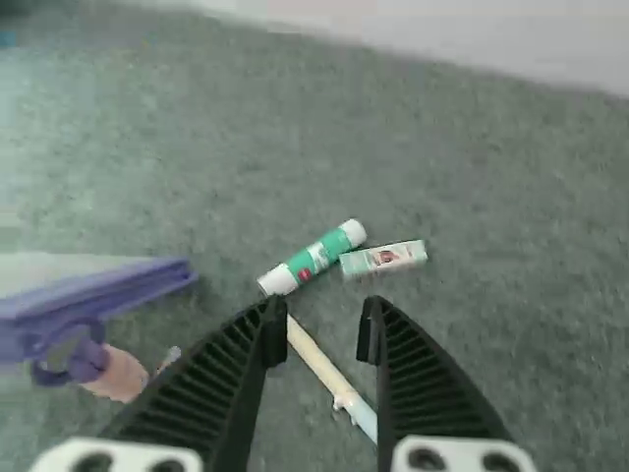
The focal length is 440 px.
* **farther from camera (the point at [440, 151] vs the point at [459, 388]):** The point at [440, 151].
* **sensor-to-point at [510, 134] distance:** 38.3 cm.
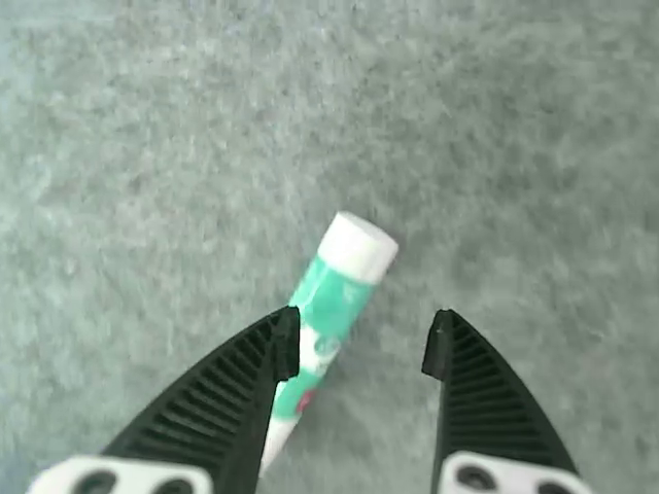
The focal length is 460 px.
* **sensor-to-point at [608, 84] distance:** 12.7 cm.
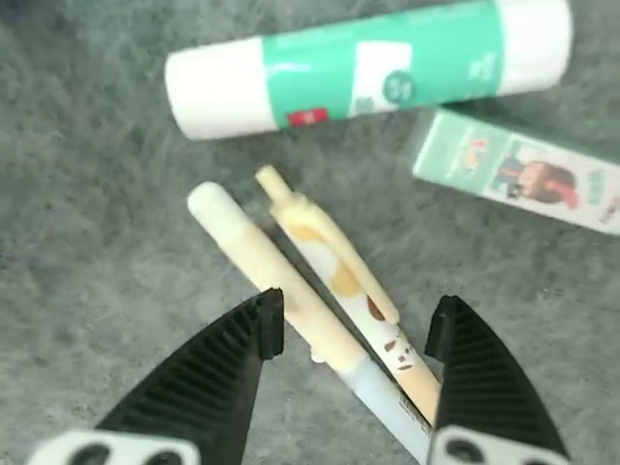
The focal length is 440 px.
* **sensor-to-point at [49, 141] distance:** 11.9 cm.
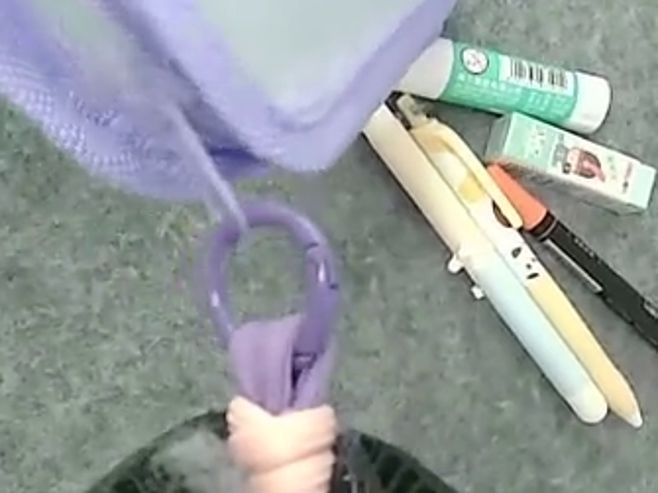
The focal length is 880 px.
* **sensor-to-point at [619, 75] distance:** 33.3 cm.
